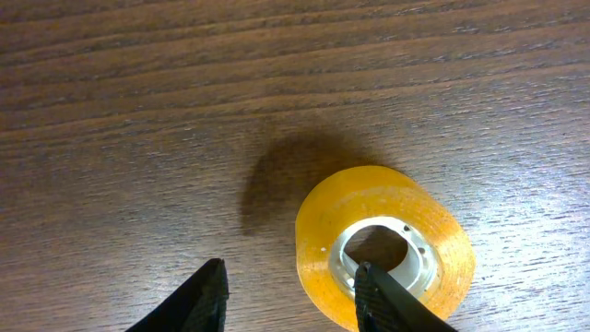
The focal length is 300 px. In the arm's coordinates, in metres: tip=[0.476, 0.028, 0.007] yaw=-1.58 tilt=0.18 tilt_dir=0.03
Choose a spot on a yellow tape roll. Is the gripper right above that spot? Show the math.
Yellow tape roll: at (367, 192)
Going straight down, the gripper lands at: (292, 271)
Error right in the picture ≈ 0.022 m
Error up in the picture ≈ 0.028 m
Picture right, in the arm's axes = (cos(yaw), sin(yaw)) = (cos(-1.58), sin(-1.58)) = (-0.009, -1.000)
Picture up, in the arm's axes = (-sin(yaw), cos(yaw)) = (1.000, -0.009)
Move = error right × picture right + error up × picture up = 0.022 × (-0.009, -1.000) + 0.028 × (1.000, -0.009) = (0.028, -0.022) m
Target = tip + move = (0.476, 0.028) + (0.028, -0.022) = (0.504, 0.006) m
Distance to move = √(0.028² + (-0.022)²) = 0.036 m
Lined up (within 0.02 m)? 0.036 ≥ 0.02, so no
